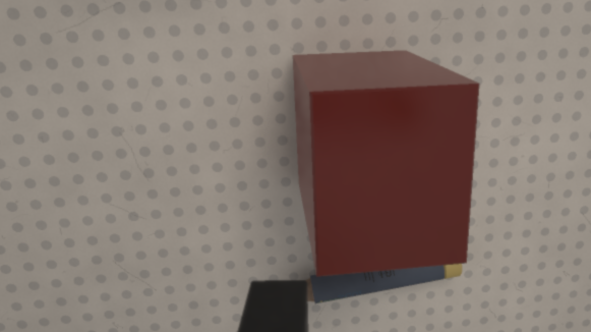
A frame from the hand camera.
Along the gripper's forward direction, how far do the fingertips have left to the marker? 137 millimeters
Which would be closer to the fingertips, the box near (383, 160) or point (224, 103)? The box
Looking at this frame, how far are the fingertips from point (413, 174)? 77 millimeters
